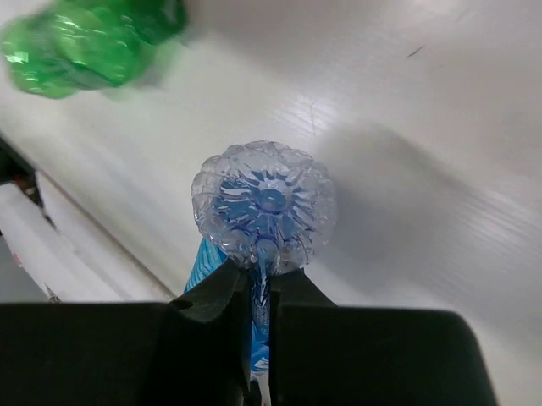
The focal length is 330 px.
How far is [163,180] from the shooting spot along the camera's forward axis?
30.8 cm

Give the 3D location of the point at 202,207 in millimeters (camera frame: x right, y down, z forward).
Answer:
(-28, 3, 123)

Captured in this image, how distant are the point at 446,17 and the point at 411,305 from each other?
0.508 feet

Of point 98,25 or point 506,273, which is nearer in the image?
point 506,273

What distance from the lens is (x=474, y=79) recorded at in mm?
134

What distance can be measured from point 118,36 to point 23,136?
1.295ft

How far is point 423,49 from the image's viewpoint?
0.140 metres

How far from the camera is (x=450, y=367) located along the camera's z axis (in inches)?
1.17

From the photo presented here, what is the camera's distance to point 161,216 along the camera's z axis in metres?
0.337

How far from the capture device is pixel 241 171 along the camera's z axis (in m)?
0.122

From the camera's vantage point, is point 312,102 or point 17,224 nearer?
point 312,102

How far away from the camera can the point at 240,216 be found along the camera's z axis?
0.388 ft

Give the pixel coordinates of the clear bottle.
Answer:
(264, 208)

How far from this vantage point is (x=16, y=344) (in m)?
0.031

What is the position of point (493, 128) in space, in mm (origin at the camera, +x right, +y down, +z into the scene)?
(90, -30, 137)

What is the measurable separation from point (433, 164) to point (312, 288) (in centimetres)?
10.4

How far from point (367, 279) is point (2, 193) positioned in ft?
2.727

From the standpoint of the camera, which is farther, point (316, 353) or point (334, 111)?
point (334, 111)
